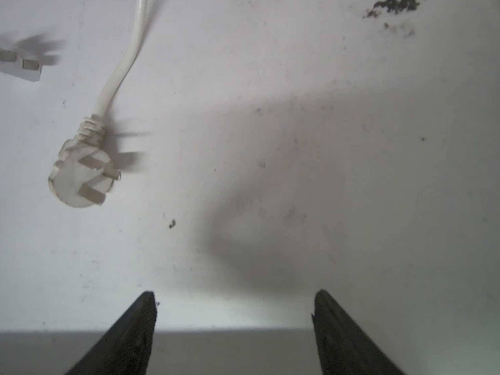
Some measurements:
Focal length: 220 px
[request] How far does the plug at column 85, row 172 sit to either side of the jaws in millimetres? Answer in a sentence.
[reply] The left/right gap between the gripper fingers and the plug at column 85, row 172 measures 78 mm to the left.
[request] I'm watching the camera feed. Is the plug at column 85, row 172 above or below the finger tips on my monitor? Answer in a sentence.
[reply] The plug at column 85, row 172 appears above the finger tips in the image.
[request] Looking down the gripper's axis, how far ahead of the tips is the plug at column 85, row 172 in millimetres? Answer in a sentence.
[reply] Ignoring sideways offset, the plug at column 85, row 172 is ahead of the fingertips along the approach axis by 45 mm.
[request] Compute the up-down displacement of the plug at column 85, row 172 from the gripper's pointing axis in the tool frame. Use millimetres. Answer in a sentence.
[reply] The vertical component of the plug at column 85, row 172's offset from the gripper axis, in the wrist image, is 36 mm up.
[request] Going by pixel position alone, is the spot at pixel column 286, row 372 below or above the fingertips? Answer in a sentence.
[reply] The spot at pixel column 286, row 372 appears below the fingertips in the photo.
